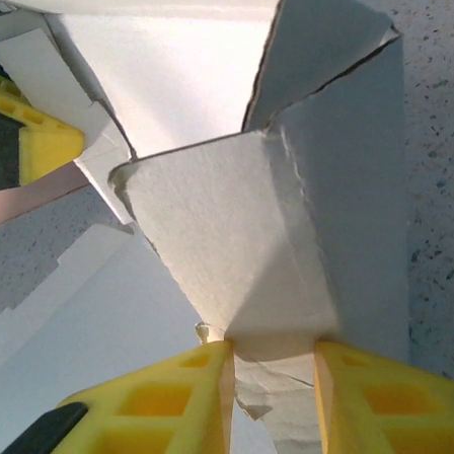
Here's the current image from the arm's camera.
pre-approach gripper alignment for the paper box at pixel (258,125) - 0.3 centimetres left, 5.7 centimetres up
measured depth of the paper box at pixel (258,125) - 6.5 centimetres
